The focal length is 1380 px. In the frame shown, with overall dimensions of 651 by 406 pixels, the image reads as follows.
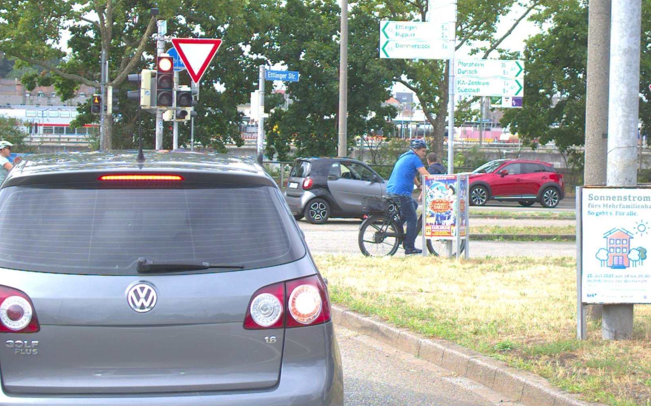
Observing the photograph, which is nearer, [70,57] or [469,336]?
[469,336]

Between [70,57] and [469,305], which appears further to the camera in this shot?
[70,57]

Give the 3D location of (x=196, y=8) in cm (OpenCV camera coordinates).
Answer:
(-413, -621, 4404)

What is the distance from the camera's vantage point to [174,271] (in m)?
6.02

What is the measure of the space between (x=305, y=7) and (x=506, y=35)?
6.89m

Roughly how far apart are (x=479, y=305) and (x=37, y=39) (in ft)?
105

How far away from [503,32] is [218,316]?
157 feet

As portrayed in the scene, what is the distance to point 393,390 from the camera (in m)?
9.10

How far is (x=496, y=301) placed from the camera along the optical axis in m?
13.8

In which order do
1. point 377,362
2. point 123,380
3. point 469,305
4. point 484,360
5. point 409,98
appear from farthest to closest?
point 409,98 > point 469,305 > point 377,362 > point 484,360 > point 123,380

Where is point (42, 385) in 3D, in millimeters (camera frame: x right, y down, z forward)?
(-1095, 702, 5313)

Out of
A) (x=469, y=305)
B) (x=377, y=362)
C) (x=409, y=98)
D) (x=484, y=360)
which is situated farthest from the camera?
(x=409, y=98)

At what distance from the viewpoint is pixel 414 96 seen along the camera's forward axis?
162 feet

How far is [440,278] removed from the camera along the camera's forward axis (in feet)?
53.0

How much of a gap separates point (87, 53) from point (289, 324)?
42729 millimetres

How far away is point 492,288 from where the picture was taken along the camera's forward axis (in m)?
15.2

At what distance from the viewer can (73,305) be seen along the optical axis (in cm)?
533

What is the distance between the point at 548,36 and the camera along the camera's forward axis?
5346 cm

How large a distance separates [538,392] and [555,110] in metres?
47.3

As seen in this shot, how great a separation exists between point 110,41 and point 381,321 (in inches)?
1435

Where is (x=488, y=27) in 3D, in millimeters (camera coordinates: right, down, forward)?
(5854, -6253, 49494)

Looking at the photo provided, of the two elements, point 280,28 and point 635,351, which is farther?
point 280,28

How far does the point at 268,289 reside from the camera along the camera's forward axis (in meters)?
5.52
